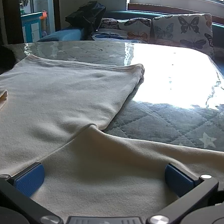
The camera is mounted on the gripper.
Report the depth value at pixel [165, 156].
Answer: 16.4 centimetres
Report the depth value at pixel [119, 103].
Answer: 24.7 centimetres
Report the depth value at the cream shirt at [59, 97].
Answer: 26.2 centimetres
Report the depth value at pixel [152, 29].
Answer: 168.3 centimetres
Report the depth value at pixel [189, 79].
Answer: 34.4 centimetres
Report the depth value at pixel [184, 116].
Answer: 23.7 centimetres
